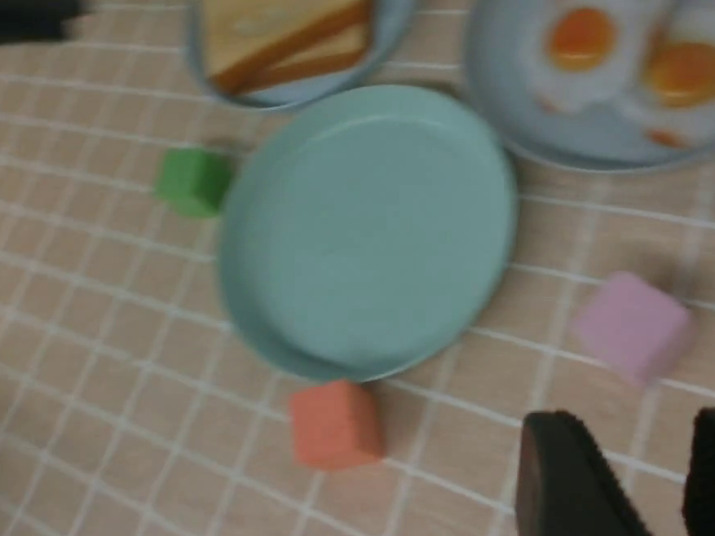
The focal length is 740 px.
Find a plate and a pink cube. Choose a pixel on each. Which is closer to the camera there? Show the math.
Plate: pixel (370, 208), depth ≈ 44.0 cm
Pink cube: pixel (634, 326), depth ≈ 31.7 cm
Comparison: 31.7 < 44.0
Closer to the camera: pink cube
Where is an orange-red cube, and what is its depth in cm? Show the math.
Position in the image: (337, 436)
Opposite edges: (292, 433), (378, 418)
Size in pixels = √((378 - 292)² + (433 - 418)²) = 87 px
Actual size ≈ 4.5 cm
Distance from the camera = focal length × actual size / size in pixels = 740 × 4.5 / 87 = 38.3 cm
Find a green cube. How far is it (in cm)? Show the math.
Position in the image: (192, 185)
Opposite edges: (160, 171), (225, 193)
Size in pixels = √((225 - 160)² + (193 - 171)²) = 69 px
Actual size ≈ 4.4 cm
Distance from the camera = focal length × actual size / size in pixels = 740 × 4.4 / 69 = 47.2 cm
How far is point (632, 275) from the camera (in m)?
0.326
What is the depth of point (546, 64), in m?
0.418
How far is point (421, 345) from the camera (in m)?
0.391
